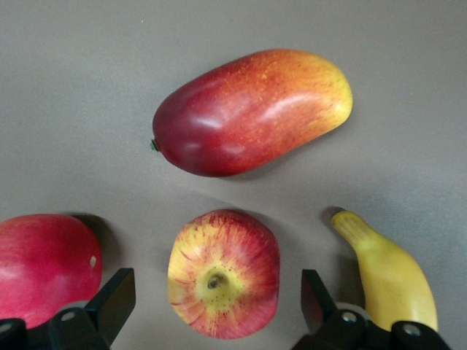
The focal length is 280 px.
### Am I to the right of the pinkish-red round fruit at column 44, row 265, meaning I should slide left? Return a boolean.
true

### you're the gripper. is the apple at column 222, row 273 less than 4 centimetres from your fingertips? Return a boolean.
true

